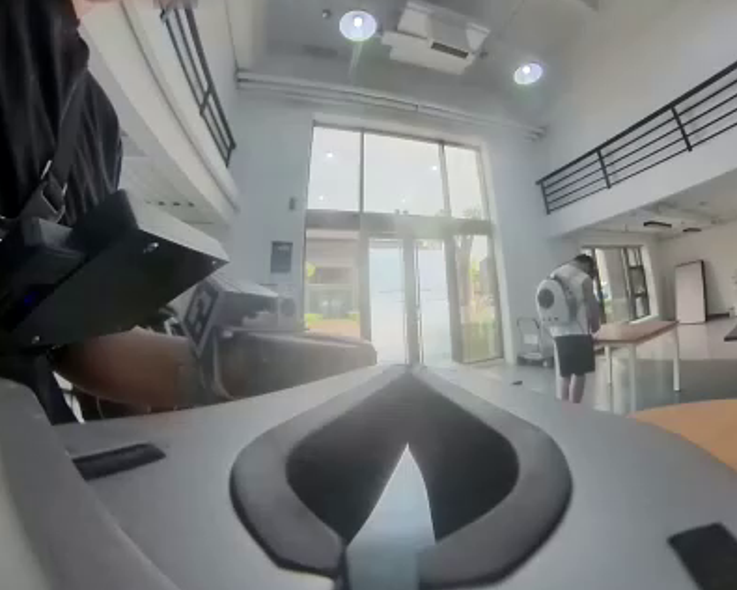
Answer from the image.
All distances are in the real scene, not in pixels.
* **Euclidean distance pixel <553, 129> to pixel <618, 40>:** 2.6 meters.
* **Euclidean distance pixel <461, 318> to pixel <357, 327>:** 2.2 meters.
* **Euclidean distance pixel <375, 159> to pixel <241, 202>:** 2.9 meters.
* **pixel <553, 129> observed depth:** 5.2 meters.
